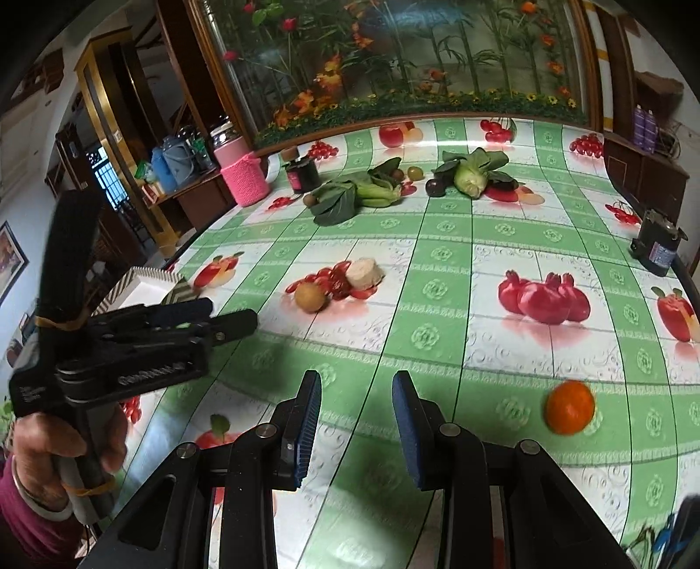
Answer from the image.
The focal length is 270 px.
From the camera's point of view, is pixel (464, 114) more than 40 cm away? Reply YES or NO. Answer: YES
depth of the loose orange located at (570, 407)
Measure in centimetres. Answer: Roughly 10.6 cm.
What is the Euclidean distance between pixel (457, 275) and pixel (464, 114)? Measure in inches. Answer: Approximately 43.7 in.
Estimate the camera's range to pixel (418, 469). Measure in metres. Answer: Roughly 0.069 m.
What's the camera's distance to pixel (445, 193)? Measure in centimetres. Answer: Looks like 33.8 cm.
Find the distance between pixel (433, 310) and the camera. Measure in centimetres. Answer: It's 20.8 cm away.
